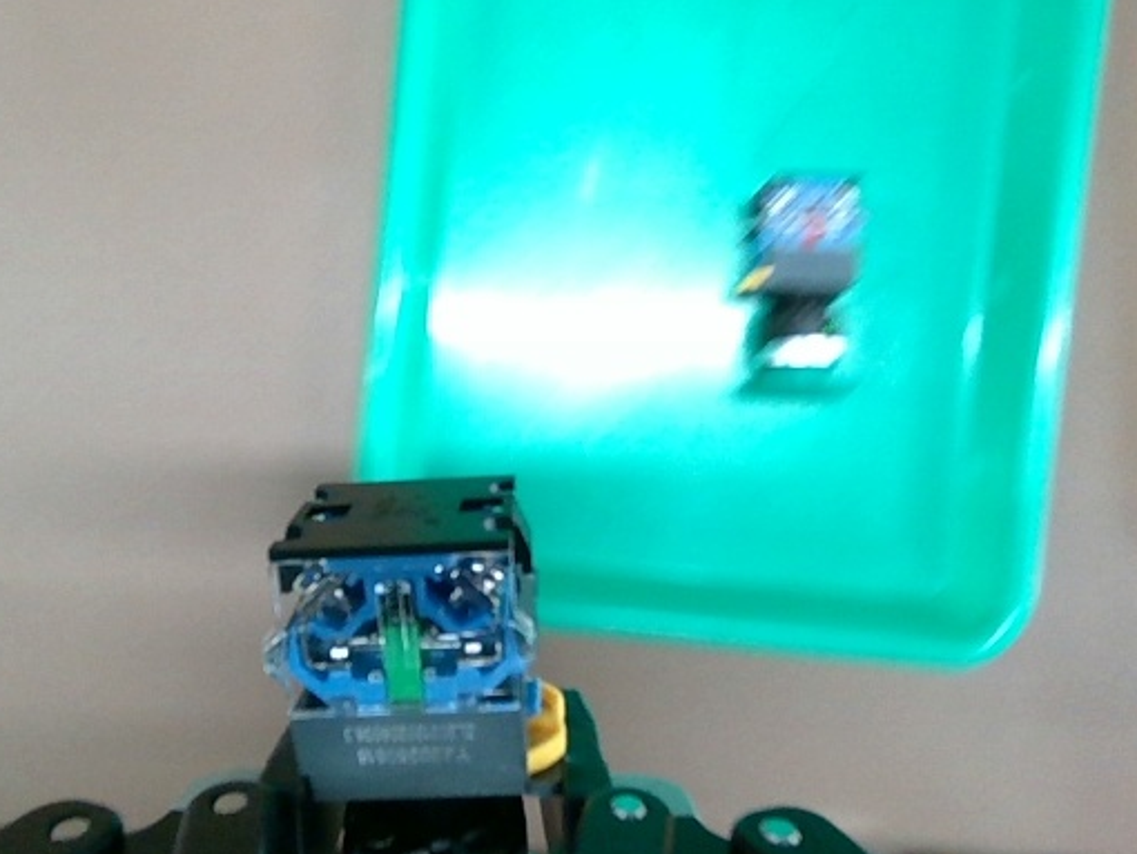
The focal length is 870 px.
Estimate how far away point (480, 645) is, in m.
0.110
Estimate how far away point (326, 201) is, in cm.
33.8
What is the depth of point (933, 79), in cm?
33.4
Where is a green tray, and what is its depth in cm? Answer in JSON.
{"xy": [625, 54], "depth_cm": 33.5}
